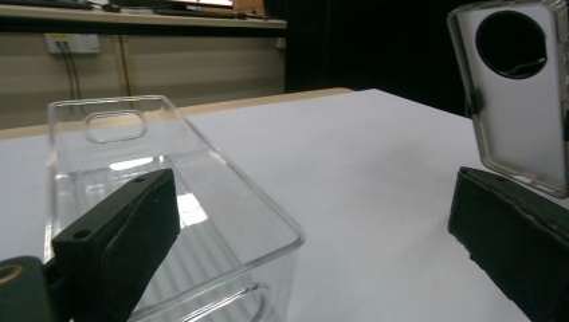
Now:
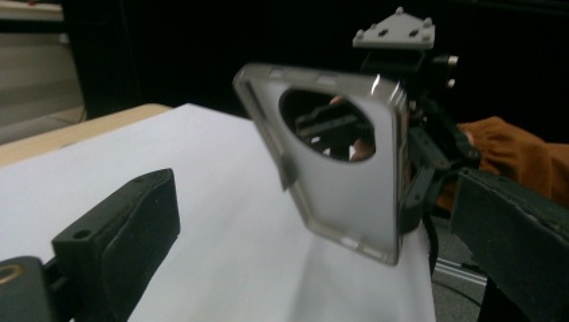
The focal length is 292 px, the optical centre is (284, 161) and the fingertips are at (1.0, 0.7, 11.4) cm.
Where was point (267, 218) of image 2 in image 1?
[440, 167]
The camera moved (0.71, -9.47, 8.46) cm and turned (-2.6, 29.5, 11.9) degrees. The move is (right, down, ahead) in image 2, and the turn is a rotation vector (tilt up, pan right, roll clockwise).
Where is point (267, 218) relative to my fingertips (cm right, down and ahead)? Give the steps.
Match in image 1: (440, 167)
Lens distortion: small
Corrected for the turn = (440, 167) rotated by (2.6, -29.5, -11.9) degrees = (275, 140)
Disparity in y = 140 - 218 = -78 px
Pixels from centre = 140 - 161 = -21 px
Depth = (focal length × move down - pixels from centre × move ahead) / disparity = (292 × (-9.47) - (-21) × 8.46) / (-78) = (-2765.24 - (-177.66)) / (-78) = -2587.58 / (-78) = 33.2 cm
Right of the camera = (x - centre x) × depth / focal length = (267 - 284) × 33.2 / 292 = -1.9 cm
Down from the camera = (y - centre y) × depth / focal length = (218 - 161) × 33.2 / 292 = 6.5 cm
From the fingertips = (right, down, depth) - fingertips = (-1.9, 6.5, 33.2) - (1.0, 0.7, 11.4) = (-2.9, 5.8, 21.8) cm
Would the fingertips close on that exact spot? no
